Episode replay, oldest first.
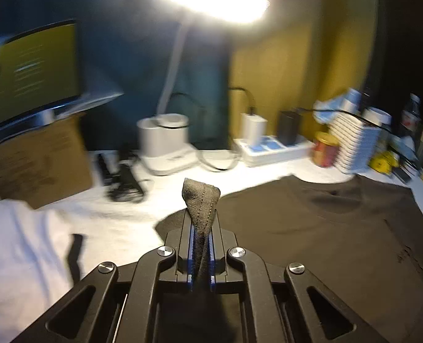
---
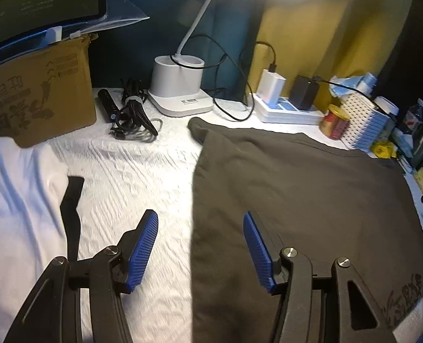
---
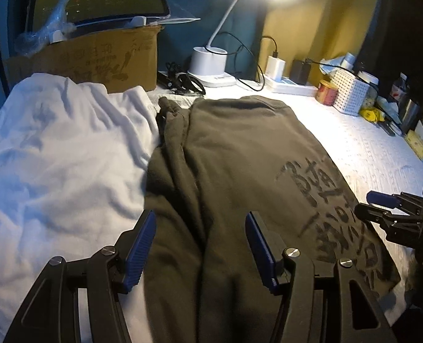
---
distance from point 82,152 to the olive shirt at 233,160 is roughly sixteen centimetres
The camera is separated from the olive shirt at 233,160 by twenty centimetres.
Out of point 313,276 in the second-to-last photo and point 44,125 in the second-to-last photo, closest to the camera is point 313,276 in the second-to-last photo.
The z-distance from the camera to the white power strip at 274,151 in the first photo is thirty-six centimetres.
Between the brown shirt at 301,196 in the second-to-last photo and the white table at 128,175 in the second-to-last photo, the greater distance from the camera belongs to the brown shirt.
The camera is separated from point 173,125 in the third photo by twenty centimetres.
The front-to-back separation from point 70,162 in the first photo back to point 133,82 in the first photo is seven centimetres.
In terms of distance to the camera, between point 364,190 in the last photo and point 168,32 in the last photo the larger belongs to point 168,32 in the last photo.
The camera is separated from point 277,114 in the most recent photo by thirty-one centimetres.
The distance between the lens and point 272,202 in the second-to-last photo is nineteen centimetres.
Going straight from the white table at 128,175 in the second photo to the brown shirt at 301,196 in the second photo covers twenty-one centimetres.
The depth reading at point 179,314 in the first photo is fourteen centimetres.
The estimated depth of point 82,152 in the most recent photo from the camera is sixteen centimetres.
